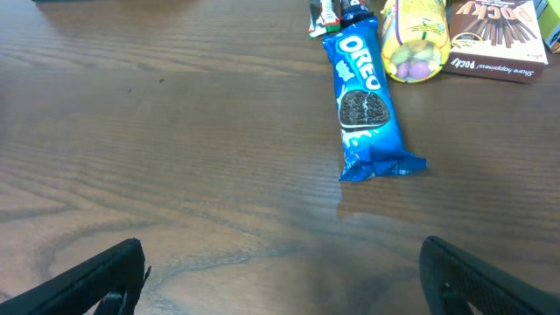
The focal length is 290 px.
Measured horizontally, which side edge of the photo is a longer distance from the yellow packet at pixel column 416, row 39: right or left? left
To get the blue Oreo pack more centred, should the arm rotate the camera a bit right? yes
